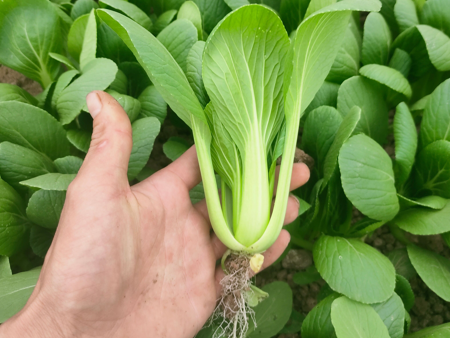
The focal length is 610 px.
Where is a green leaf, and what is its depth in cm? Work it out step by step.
Pixel: (252, 86)
Endpoints: (246, 6), (252, 243)
Span in the image = sqrt((252 - 246)^2 + (243 - 6)^2) = 237 px
True span: about 14.3 cm
Distance from the camera = focal length * true span / span in the image = 610 * 14.3 / 237 = 36.8 cm
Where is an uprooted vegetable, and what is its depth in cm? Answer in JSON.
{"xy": [246, 122], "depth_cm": 37.4}
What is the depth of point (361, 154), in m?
0.388
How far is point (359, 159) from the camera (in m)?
0.387
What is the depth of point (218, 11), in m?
0.473
